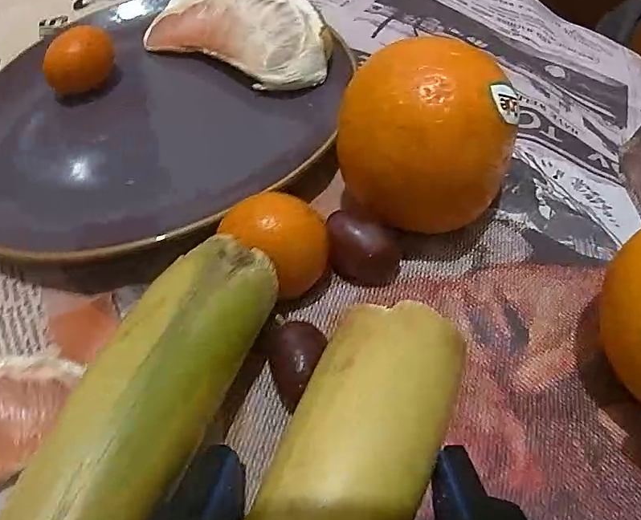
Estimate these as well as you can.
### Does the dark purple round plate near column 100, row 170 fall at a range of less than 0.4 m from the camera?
yes

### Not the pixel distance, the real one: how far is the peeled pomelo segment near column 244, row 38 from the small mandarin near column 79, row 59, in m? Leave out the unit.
0.079

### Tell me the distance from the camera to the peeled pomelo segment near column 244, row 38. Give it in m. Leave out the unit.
0.216

